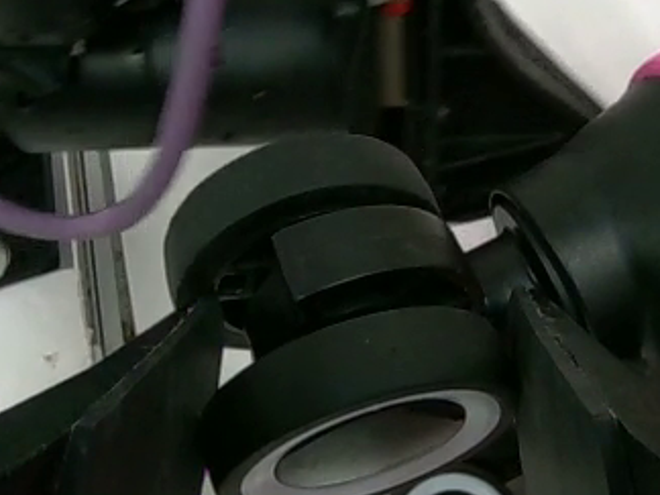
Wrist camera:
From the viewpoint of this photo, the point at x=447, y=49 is 8.6 in away.
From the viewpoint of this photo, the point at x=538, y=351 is 4.6 in away.
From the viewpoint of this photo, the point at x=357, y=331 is 5.0 in away.
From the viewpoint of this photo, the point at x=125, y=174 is 18.1 in away.
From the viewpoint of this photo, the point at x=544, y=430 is 4.4 in away.
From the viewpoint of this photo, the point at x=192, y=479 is 5.0 in away.
